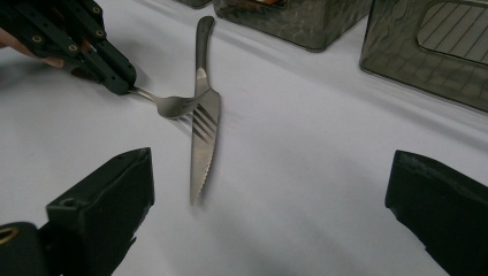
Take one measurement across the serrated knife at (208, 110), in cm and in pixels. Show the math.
Actual size ≈ 1.9 cm
Opposite edges: (195, 110), (219, 111)
Apparent size = √((219 − 195)² + (111 − 110)²) = 24 px
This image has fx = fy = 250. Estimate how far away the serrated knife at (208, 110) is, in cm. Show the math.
Distance = focal length × actual size ÷ apparent size = 250 × 1.9 ÷ 24 = 19.8 cm
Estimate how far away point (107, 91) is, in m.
0.23
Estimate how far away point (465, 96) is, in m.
0.16
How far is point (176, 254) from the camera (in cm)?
13.2
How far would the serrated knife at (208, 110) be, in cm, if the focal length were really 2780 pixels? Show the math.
Distance = focal length × actual size ÷ apparent size = 2780 × 1.9 ÷ 24 = 220.1 cm
